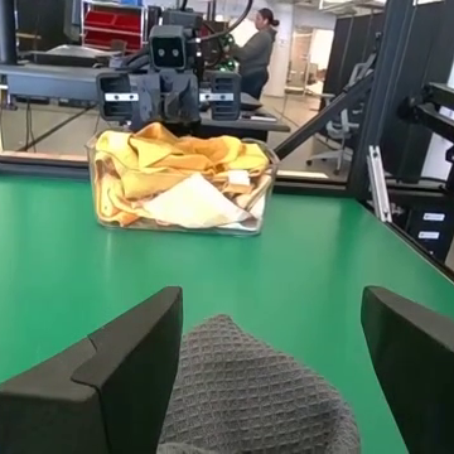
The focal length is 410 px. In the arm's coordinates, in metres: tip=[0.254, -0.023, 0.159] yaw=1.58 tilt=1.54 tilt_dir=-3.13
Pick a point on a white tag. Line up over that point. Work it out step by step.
White tag: pixel (237, 175)
Where the gripper would land: below the image
Offset right in the image ≈ -0.004 m
Offset up in the image ≈ 0.438 m
Image right, in the arm's axes = (cos(yaw), sin(yaw)) = (cos(1.58), sin(1.58)) = (-0.009, 1.000)
Image up, in the arm's axes = (-sin(yaw), cos(yaw)) = (-1.000, -0.009)
Move = offset right × image right + offset up × image up = -0.004 × (-0.009, 1.000) + 0.438 × (-1.000, -0.009) = (-0.438, -0.008) m
Goal = tip + move = (0.254, -0.023) + (-0.438, -0.008) = (-0.184, -0.031) m
Length of the move = √((-0.438)² + (-0.008)²) = 0.438 m
Lined up before moving (within 0.02 m)? 0.438 ≥ 0.02, so no
